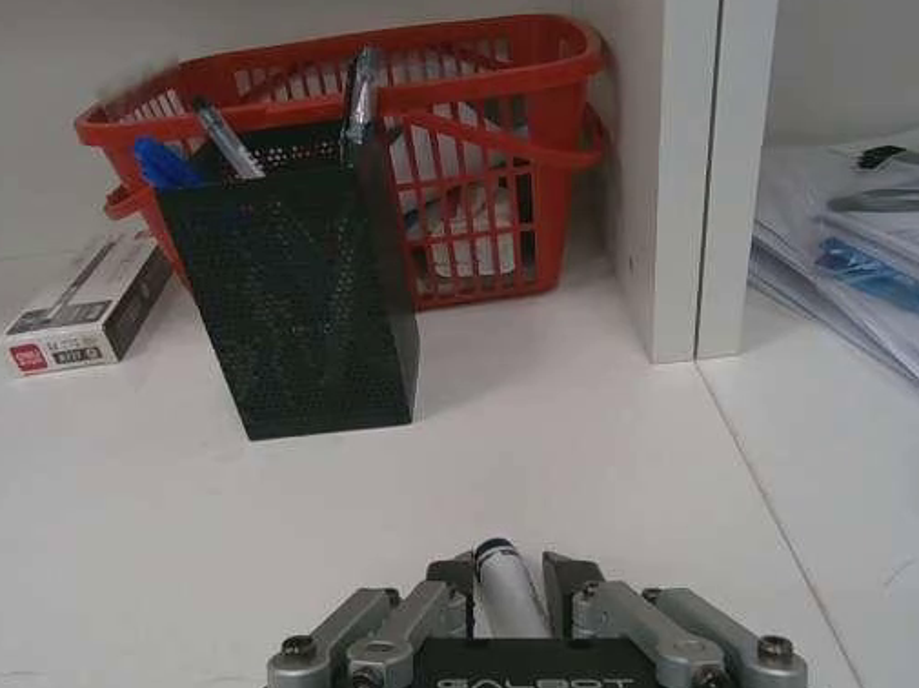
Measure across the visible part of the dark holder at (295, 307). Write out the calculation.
Real size: about 13.0 cm
Edges: (264, 132), (317, 431)
Size in the image = sqrt((317 - 264)^2 + (431 - 132)^2) = 304 px
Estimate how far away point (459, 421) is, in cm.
30.1
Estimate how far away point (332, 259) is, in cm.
25.6
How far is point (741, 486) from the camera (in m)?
0.250
